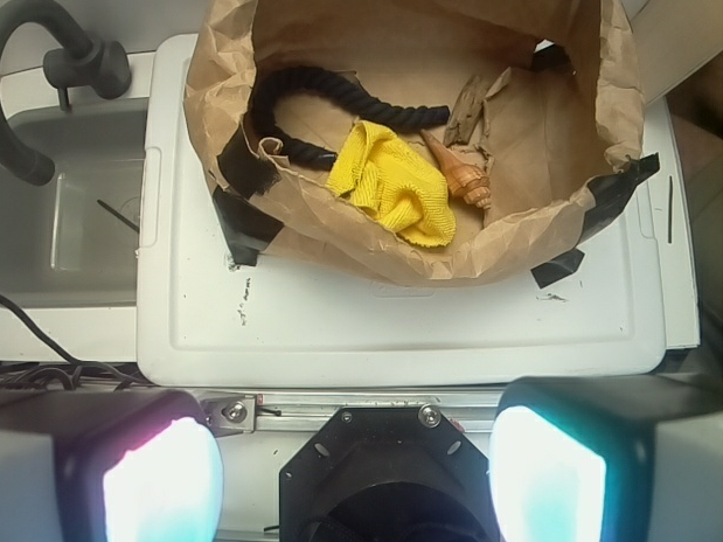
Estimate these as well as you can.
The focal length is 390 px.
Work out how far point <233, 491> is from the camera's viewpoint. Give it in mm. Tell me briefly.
Point <233, 491> appears at a camera distance of 263 millimeters.

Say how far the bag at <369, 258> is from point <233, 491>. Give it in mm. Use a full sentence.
The bag at <369, 258> and point <233, 491> sit about 210 millimeters from each other.

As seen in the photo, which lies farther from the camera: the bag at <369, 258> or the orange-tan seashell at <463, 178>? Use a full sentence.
Between the bag at <369, 258> and the orange-tan seashell at <463, 178>, the more distant from the lens is the orange-tan seashell.

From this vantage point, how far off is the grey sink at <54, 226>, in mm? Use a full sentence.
The range from the camera to the grey sink at <54, 226> is 335 millimeters.

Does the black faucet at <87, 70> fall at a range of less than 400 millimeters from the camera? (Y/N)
Y

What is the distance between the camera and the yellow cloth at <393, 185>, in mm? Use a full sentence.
The camera is separated from the yellow cloth at <393, 185> by 262 millimeters.

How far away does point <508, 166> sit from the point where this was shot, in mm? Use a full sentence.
As far as I can tell, point <508, 166> is 301 millimeters from the camera.

